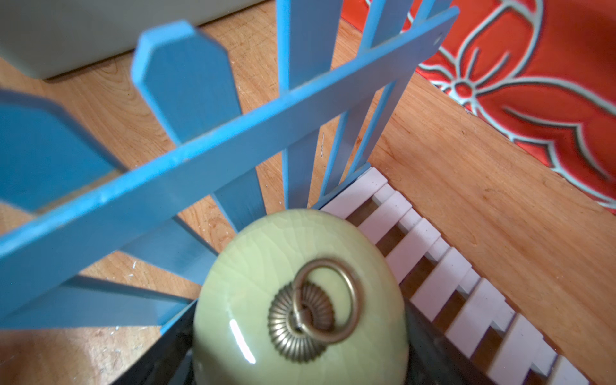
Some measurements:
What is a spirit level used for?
Checking if a surface is level

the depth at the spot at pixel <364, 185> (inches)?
8.2

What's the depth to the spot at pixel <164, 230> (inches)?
3.3

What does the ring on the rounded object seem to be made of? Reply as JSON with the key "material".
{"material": "metal"}

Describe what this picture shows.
A glossy pale green rounded object with a ring on it is seen close up beside a light blue picket-style piece and pale slats, with a red flower-patterned item on the wooden surface behind.

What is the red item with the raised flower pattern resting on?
A wooden surface

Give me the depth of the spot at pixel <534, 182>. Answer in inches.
9.7

